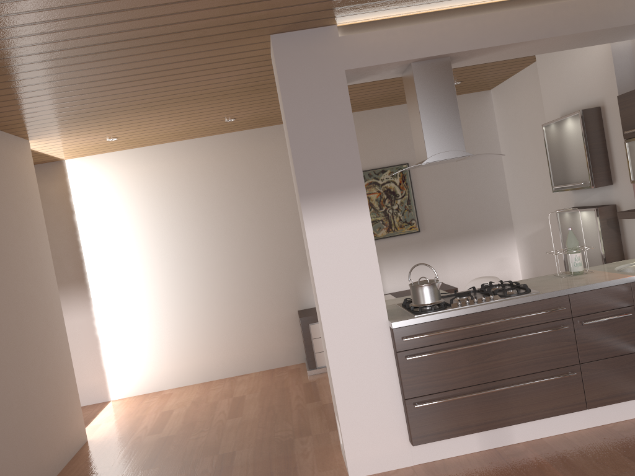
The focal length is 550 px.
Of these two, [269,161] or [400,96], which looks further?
[269,161]

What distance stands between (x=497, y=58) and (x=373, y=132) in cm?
264

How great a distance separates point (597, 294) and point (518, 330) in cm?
54

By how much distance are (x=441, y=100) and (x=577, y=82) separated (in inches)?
66.6

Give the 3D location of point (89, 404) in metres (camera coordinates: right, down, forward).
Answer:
(-2.52, 1.84, 6.08)

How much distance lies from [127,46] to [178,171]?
123 inches

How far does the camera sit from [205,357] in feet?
20.2

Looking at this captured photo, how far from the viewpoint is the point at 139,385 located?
6117mm

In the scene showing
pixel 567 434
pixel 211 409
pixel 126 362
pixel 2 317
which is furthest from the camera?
pixel 126 362

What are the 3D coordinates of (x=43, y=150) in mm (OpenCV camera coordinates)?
(-2659, -846, 5342)

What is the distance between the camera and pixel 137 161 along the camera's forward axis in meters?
6.06

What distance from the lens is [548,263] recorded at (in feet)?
18.8

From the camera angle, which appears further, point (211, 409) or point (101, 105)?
point (211, 409)

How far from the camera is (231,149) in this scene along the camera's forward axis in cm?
614

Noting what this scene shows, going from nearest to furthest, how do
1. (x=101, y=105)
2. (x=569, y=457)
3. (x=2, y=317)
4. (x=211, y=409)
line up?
(x=569, y=457) → (x=2, y=317) → (x=101, y=105) → (x=211, y=409)

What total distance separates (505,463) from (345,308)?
1277 mm

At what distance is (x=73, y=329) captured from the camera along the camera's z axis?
6046mm

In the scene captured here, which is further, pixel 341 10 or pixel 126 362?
pixel 126 362

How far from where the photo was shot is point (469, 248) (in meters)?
6.37

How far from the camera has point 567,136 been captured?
14.4ft

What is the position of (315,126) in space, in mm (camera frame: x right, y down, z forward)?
(-9, -665, 3267)

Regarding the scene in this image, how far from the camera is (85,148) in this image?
5.59m

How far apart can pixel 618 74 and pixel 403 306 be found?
2.28m
